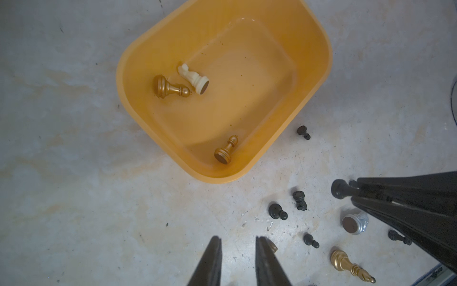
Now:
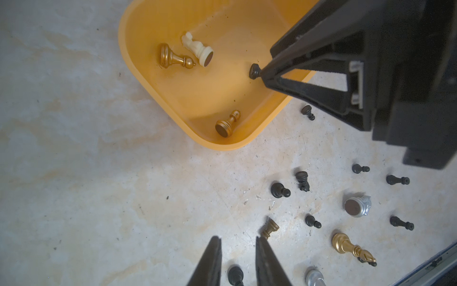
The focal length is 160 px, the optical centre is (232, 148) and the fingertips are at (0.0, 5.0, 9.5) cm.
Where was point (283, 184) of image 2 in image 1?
[280, 205]
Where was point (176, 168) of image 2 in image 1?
[175, 195]
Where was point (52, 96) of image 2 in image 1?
[54, 132]
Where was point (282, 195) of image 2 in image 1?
[280, 217]
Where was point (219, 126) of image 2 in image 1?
[217, 155]
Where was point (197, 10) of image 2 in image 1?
[192, 41]
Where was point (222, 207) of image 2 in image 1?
[221, 231]
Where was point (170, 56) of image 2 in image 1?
[166, 87]
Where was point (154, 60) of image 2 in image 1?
[152, 91]
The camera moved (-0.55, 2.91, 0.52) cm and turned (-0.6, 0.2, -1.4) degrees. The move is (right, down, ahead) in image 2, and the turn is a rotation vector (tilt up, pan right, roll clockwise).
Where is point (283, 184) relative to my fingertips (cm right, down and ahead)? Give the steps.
Same point in image 1: (280, 205)
Lens distortion: small, but non-square pixels can throw off triangulation
Depth ~ 24.2 cm
Right of the camera ~ 7.7 cm
Down from the camera ~ 5.1 cm
From the fingertips = (right, down, depth) - fingertips = (7.7, 5.1, 24.2) - (0.0, 5.0, 9.5) = (7.7, 0.1, 14.7) cm
If I closed now, would that point be between the fingertips? no
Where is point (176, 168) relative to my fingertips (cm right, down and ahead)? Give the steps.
Same point in image 1: (175, 195)
Lens distortion: small, but non-square pixels can throw off triangulation
Depth ~ 20.6 cm
Right of the camera = (x - centre x) * depth / focal length = (176 - 232) * 20.6 / 160 = -7.2 cm
Down from the camera = (y - centre y) * depth / focal length = (168 - 148) * 20.6 / 160 = 2.6 cm
From the fingertips = (right, down, depth) - fingertips = (-7.2, 2.6, 20.6) - (0.0, 5.0, 9.5) = (-7.2, -2.4, 11.1) cm
If I closed now, would that point be between the fingertips? no
